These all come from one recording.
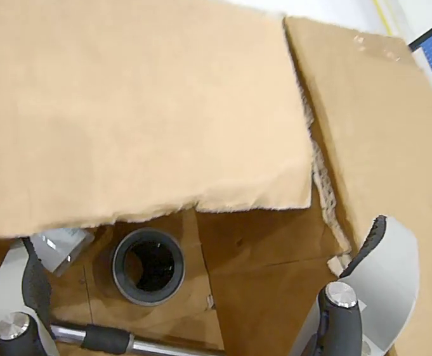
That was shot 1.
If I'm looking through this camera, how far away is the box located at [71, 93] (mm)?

123

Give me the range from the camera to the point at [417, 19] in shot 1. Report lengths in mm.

2459

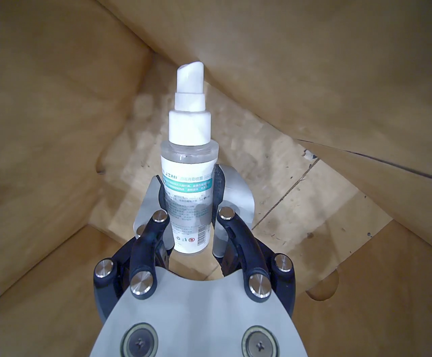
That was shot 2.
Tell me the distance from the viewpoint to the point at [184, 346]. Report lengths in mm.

69

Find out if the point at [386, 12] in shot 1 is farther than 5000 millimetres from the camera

Nope

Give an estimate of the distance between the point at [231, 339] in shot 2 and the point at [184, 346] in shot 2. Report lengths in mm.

21

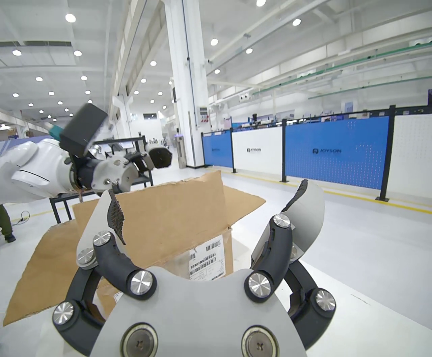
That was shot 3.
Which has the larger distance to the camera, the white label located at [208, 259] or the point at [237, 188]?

point at [237, 188]

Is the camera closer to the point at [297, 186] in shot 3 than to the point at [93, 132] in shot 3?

Nope

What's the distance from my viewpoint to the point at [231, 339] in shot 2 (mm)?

71

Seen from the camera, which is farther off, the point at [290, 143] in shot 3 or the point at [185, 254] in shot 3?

point at [290, 143] in shot 3

